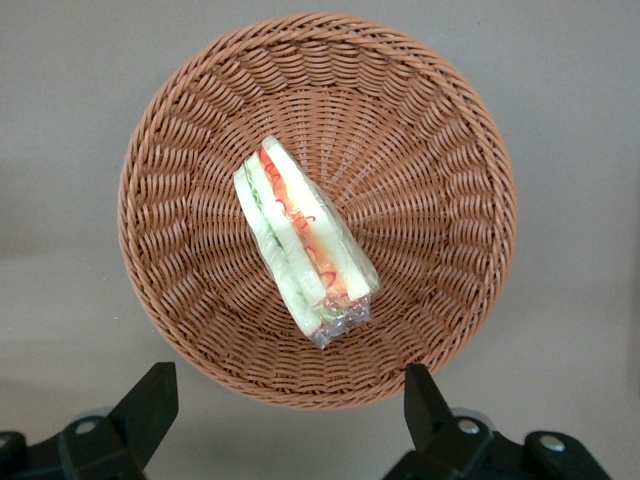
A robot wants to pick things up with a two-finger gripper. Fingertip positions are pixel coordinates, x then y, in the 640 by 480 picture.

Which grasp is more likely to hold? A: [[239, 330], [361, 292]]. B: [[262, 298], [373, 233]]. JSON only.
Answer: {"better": "B", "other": "finger_hits_object"}

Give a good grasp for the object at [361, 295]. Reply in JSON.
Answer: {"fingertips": [[273, 294], [356, 232]]}

